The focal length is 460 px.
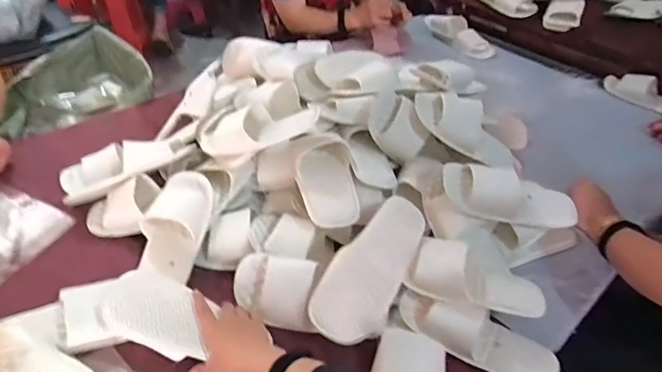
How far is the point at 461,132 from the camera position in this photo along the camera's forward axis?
0.837m

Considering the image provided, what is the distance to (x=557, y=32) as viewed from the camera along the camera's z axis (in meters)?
1.303

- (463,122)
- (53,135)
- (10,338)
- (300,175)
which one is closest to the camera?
(10,338)

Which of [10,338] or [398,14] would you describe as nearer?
[10,338]

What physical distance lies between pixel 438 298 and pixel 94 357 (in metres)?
0.478

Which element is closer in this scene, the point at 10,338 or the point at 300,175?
the point at 10,338

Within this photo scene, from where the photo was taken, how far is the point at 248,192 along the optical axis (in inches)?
33.38

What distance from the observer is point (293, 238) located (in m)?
0.728

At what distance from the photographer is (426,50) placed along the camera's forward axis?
1.400 m

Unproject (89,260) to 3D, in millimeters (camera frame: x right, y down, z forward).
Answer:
(-388, 119, 746)

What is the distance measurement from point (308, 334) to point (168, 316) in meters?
0.190

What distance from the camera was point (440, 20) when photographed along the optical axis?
1350mm

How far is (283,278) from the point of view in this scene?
0.664 metres

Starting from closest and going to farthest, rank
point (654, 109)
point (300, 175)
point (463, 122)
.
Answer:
point (300, 175), point (463, 122), point (654, 109)

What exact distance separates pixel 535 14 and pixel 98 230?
1233mm

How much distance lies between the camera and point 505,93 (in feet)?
4.117

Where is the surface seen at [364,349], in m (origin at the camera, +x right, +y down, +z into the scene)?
(0.046, 0.230, 0.652)

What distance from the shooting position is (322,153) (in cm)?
78.5

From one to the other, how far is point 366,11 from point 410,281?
84.3 centimetres

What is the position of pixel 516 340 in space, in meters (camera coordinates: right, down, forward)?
(0.268, 0.224, 0.671)

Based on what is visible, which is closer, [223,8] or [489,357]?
[489,357]

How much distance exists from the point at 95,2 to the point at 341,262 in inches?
85.01

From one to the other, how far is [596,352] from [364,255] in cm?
43.8
